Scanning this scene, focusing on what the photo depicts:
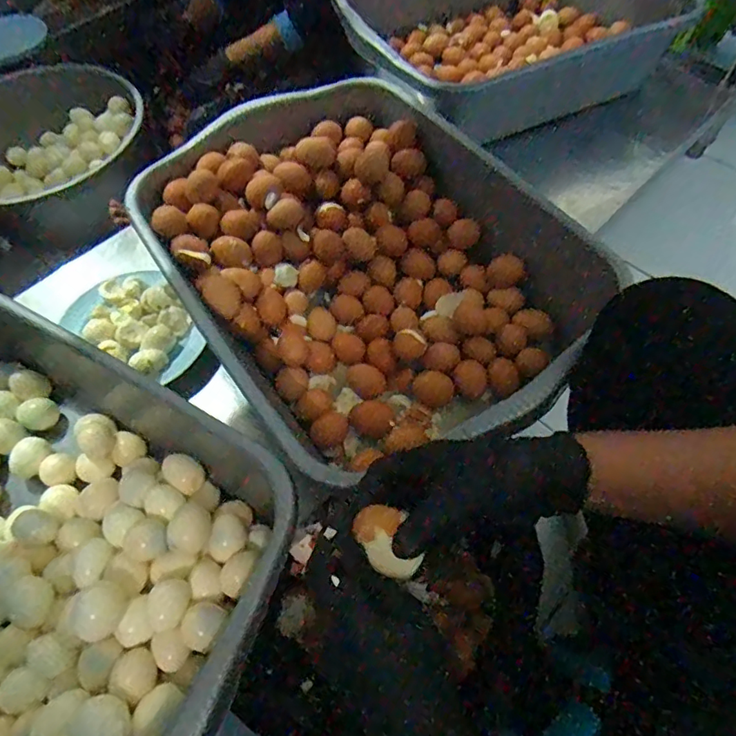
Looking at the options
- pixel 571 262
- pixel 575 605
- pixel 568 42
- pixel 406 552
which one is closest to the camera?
pixel 406 552

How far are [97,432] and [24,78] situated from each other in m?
0.976

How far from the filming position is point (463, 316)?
69.3cm

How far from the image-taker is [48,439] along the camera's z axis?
67.4 centimetres

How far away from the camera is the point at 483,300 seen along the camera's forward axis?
2.338 feet

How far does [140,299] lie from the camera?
0.743 meters

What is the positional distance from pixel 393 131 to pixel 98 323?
1.683 ft

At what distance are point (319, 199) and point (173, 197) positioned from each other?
8.10 inches

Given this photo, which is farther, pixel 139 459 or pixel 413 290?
pixel 413 290

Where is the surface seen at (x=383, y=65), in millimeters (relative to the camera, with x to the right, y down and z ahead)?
(26, -516, 874)

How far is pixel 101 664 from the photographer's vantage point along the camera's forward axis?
0.488 m

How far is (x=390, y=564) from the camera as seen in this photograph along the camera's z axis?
1.052ft

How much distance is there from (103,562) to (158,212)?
426 mm

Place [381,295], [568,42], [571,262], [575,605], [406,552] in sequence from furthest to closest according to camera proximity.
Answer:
[568,42]
[381,295]
[571,262]
[575,605]
[406,552]

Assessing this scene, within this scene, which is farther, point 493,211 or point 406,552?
point 493,211

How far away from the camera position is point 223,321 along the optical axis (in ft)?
2.129

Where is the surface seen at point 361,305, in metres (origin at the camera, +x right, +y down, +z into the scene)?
(-0.010, -0.090, 0.744)

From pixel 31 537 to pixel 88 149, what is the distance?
0.844 meters

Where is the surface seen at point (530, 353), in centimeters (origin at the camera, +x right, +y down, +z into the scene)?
(21.5, -1.9, 67.7)

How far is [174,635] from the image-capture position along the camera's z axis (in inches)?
19.42

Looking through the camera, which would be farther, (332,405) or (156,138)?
(156,138)

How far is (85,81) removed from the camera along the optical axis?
3.863 feet

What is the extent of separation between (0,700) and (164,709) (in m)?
0.171
